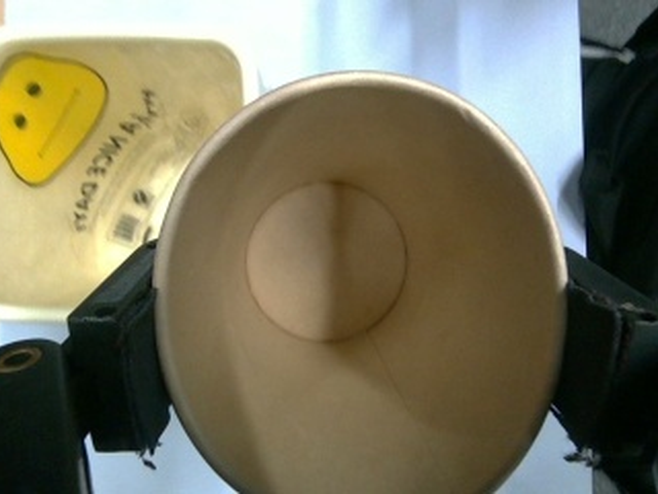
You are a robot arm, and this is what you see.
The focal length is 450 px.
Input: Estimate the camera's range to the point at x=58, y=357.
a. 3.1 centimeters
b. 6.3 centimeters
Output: b. 6.3 centimeters
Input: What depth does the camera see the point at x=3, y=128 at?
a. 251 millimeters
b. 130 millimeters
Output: a. 251 millimeters
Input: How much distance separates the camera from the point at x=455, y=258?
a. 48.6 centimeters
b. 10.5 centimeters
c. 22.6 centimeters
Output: b. 10.5 centimeters
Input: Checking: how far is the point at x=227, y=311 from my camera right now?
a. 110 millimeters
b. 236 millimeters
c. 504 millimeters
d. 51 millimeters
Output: a. 110 millimeters
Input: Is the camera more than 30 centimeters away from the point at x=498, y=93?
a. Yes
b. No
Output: a. Yes
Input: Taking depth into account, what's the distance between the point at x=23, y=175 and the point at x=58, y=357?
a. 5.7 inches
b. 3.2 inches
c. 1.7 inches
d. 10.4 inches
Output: d. 10.4 inches
